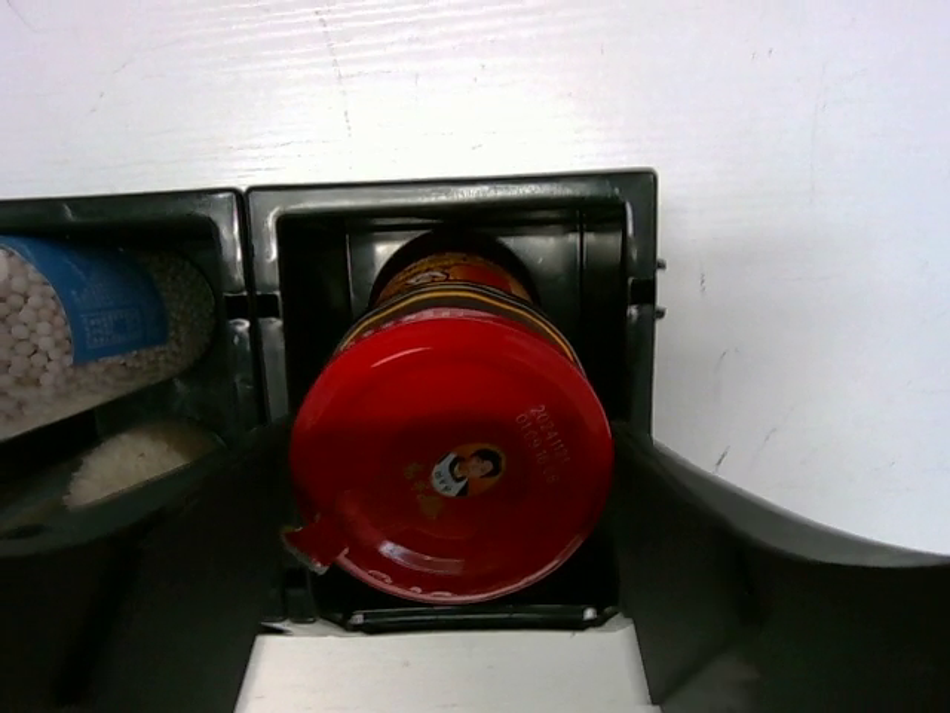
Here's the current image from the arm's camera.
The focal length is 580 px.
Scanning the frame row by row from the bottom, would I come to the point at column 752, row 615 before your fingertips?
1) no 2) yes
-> 2
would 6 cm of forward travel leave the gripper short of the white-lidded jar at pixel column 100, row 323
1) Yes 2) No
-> 2
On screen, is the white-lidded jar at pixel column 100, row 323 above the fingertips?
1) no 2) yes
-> 2
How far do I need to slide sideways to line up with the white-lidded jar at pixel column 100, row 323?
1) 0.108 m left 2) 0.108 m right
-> 1
